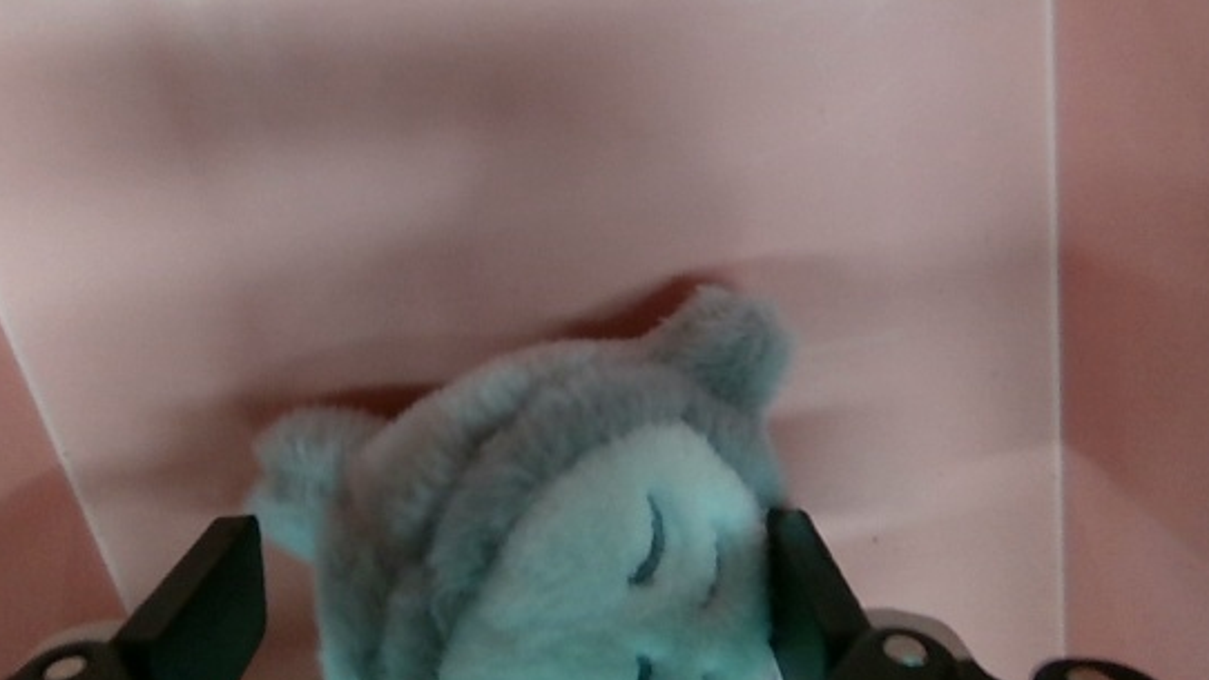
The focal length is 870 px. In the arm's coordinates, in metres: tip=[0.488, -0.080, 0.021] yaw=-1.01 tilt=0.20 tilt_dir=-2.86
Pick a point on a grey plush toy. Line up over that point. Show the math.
Grey plush toy: pixel (563, 558)
Where the gripper would land: (512, 529)
Gap right in the picture ≈ 0.011 m
Gap up in the picture ≈ 0.014 m (measured in the arm's xy plane; from this camera angle, the point appears below the landing spot)
Picture right, in the arm's axes = (cos(yaw), sin(yaw)) = (cos(-1.01), sin(-1.01)) = (0.532, -0.847)
Picture up, in the arm's axes = (-sin(yaw), cos(yaw)) = (0.847, 0.532)
Move = gap right * picture right + gap up * picture up = 0.011 * (0.532, -0.847) + 0.014 * (0.847, 0.532) = (0.018, -0.002) m
Target = tip + move = (0.488, -0.080) + (0.018, -0.002) = (0.506, -0.082) m
Length of the move = sqrt(0.018^2 + (-0.002)^2) = 0.018 m
Lined up already (within 0.02 m)? 0.018 < 0.02, so yes
